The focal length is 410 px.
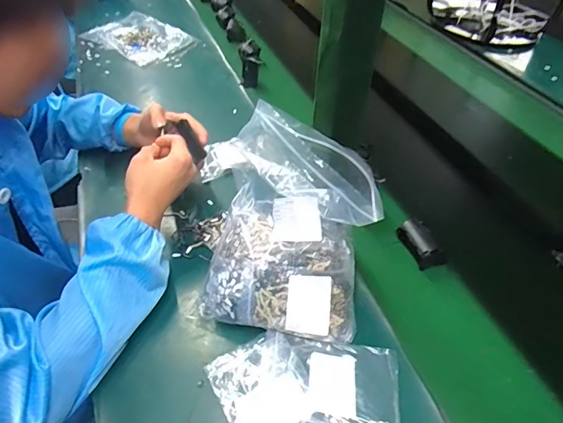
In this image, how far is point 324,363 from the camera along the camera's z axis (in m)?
0.465

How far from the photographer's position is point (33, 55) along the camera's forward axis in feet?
1.386

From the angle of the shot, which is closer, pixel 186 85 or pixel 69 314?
pixel 69 314

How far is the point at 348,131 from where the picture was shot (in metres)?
0.447

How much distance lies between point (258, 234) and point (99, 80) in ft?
2.147

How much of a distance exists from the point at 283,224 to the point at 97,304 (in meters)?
0.220

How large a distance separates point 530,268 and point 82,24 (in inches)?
46.46

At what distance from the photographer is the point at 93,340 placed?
0.444 m

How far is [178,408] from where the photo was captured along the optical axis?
0.438 m

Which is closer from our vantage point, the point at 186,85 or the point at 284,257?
the point at 284,257

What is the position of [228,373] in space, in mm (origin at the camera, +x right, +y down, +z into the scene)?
(-59, 179, 459)

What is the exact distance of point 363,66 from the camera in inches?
15.90

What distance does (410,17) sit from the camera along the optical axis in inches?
49.50

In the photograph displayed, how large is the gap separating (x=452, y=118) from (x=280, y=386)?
100.9cm

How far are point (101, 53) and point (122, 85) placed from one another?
16.0cm

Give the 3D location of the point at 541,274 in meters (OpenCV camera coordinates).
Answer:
(0.413, 0.099, 0.657)

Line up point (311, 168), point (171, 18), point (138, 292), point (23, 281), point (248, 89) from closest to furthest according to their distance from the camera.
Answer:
point (311, 168)
point (138, 292)
point (23, 281)
point (248, 89)
point (171, 18)

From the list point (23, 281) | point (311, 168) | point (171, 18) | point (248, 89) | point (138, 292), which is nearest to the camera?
point (311, 168)

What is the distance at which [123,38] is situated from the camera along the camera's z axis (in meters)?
1.053

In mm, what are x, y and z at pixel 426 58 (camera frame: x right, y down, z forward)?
(424, -449, 1216)

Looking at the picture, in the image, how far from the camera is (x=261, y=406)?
437mm

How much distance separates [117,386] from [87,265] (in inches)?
5.40

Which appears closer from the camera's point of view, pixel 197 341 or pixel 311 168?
pixel 311 168
